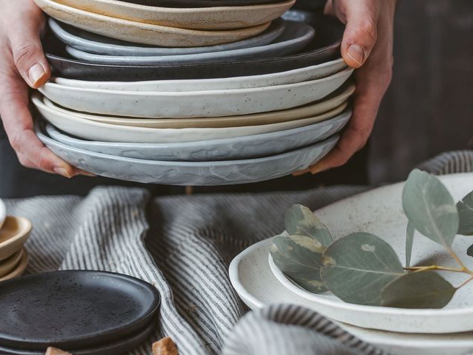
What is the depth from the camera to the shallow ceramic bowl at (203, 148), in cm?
73.6
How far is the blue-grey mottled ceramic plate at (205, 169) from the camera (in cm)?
75.0
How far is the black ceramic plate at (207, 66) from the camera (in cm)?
73.0
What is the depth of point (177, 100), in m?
0.72
